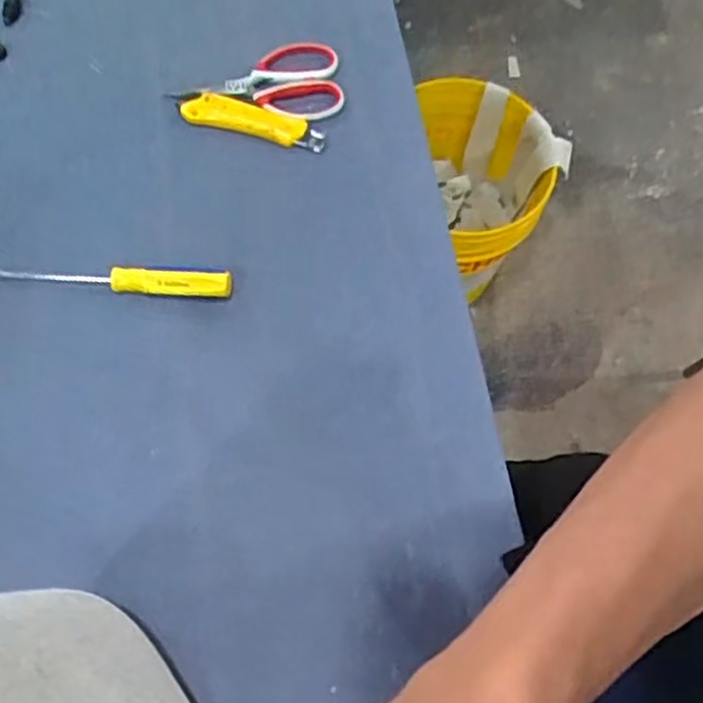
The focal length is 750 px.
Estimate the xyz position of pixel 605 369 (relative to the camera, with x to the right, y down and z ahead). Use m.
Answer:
(0.532, 0.038, 1.595)

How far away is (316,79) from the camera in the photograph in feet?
2.764

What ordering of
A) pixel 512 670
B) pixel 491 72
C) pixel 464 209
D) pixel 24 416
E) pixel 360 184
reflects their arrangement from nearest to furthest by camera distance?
pixel 512 670
pixel 24 416
pixel 360 184
pixel 464 209
pixel 491 72

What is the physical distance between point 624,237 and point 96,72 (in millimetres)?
1260

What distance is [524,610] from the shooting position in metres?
0.288

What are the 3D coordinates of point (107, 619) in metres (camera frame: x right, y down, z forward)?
(-0.172, 0.189, 0.520)

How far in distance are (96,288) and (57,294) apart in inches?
1.54

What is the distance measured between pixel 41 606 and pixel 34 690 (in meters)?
0.083

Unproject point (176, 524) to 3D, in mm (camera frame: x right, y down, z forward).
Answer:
(-148, 147, 628)

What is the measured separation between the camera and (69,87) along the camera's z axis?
0.834 meters

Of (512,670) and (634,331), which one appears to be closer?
(512,670)

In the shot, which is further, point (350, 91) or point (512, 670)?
point (350, 91)

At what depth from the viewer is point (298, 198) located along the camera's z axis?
0.784m

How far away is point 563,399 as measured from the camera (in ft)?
5.089

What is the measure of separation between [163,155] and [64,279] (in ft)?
0.597

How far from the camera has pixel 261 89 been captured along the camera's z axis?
0.831 m

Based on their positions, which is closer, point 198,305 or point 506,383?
point 198,305

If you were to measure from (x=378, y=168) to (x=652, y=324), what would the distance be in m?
1.030

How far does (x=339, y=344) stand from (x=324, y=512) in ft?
0.532

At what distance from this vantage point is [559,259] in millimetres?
1659

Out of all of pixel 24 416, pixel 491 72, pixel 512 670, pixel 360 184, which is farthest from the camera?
pixel 491 72

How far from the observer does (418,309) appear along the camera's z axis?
0.743m

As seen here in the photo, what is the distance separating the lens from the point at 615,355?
5.206 ft
